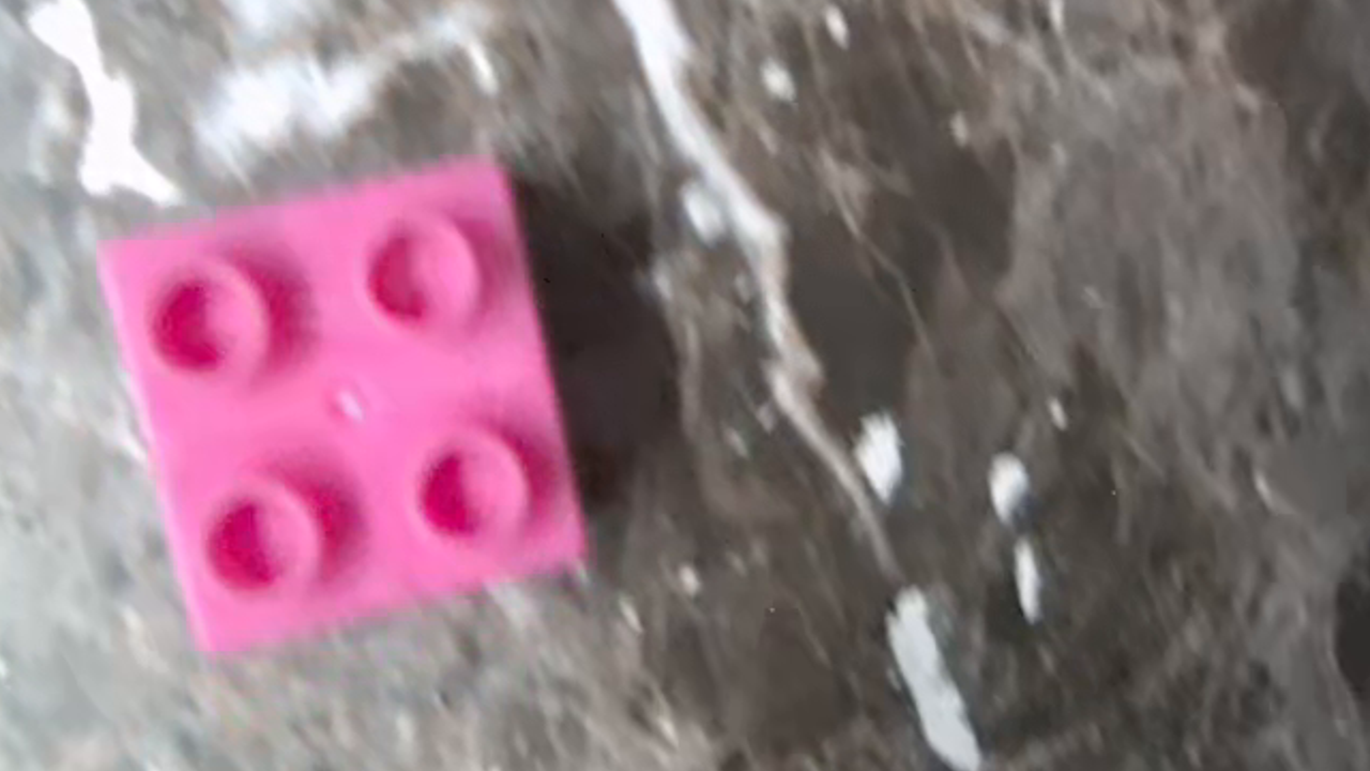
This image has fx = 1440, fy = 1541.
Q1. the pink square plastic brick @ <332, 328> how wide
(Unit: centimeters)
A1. 3.1

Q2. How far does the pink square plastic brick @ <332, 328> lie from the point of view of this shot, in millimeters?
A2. 115

